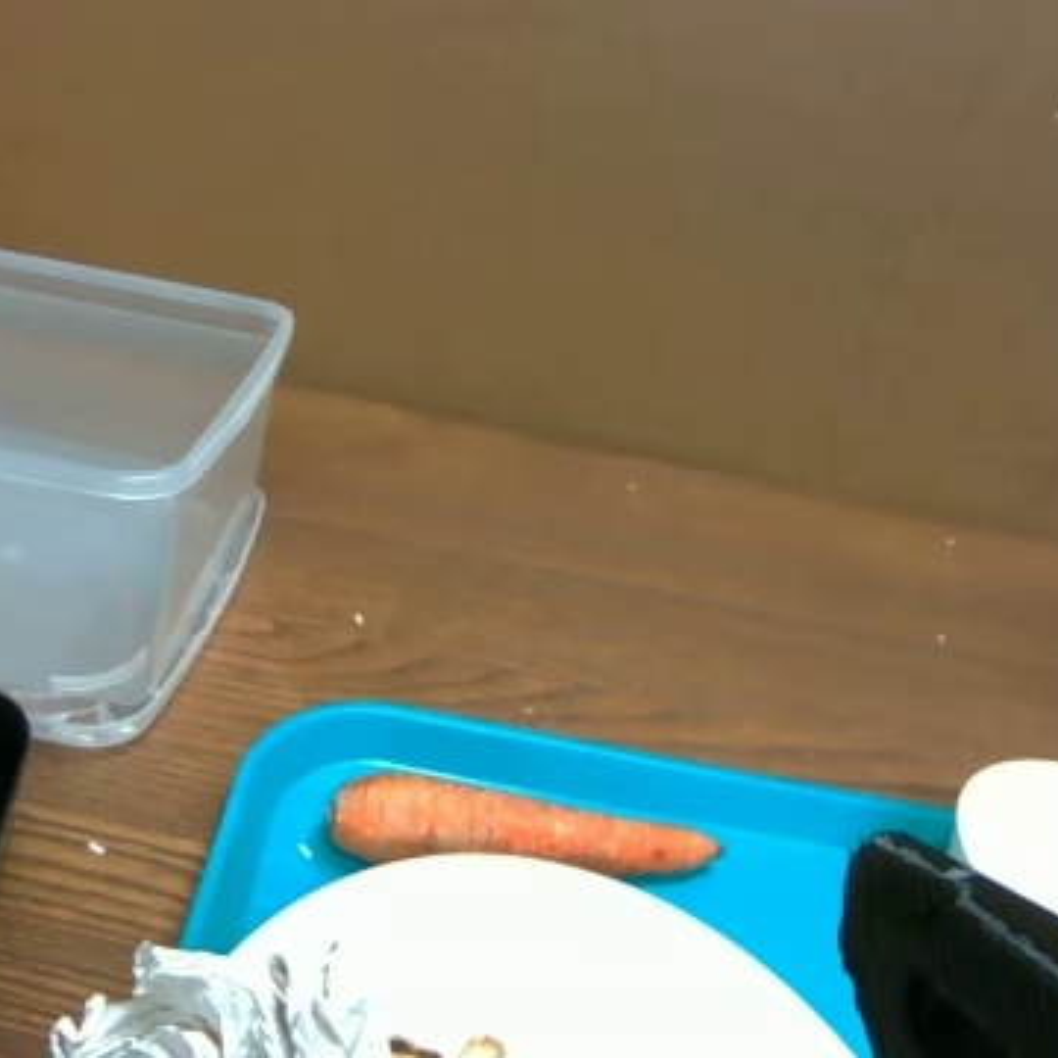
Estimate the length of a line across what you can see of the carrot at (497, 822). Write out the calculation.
Actual span ~ 12.5 cm
Edges: (327, 814), (703, 832)
Apparent span = sqrt((703 - 327)**2 + (832 - 814)**2) = 376 px
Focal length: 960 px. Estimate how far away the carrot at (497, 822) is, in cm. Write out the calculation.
Distance = focal length * actual span / apparent span = 960 * 12.5 / 376 = 31.9 cm
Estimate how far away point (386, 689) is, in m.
0.375
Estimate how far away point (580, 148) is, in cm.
52.8
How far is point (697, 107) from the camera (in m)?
0.511
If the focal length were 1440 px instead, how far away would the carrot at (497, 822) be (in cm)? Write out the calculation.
Distance = focal length * actual span / apparent span = 1440 * 12.5 / 376 = 47.9 cm
